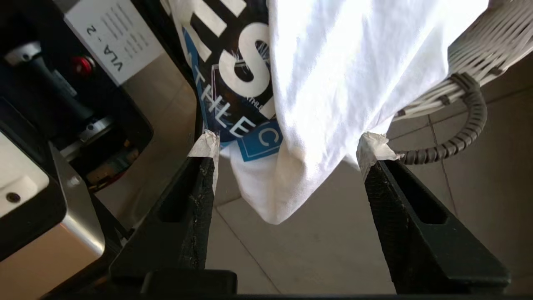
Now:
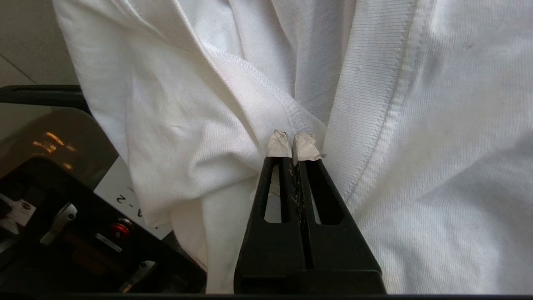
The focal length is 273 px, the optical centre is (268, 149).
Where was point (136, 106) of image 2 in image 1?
out of view
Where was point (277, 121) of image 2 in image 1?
out of view
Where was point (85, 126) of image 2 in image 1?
out of view
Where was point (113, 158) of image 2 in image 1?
out of view
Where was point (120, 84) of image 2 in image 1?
out of view
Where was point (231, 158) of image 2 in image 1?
out of view
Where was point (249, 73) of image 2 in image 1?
out of view
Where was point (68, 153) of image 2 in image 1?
out of view
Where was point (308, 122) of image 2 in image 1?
out of view
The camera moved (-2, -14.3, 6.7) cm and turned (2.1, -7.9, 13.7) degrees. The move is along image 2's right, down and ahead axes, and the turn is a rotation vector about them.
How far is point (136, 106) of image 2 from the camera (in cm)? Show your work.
In image 1: out of view, so can't triangulate
Estimated depth ≈ 16.7 cm
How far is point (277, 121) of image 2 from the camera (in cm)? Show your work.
In image 1: out of view, so can't triangulate
Estimated depth ≈ 16.0 cm
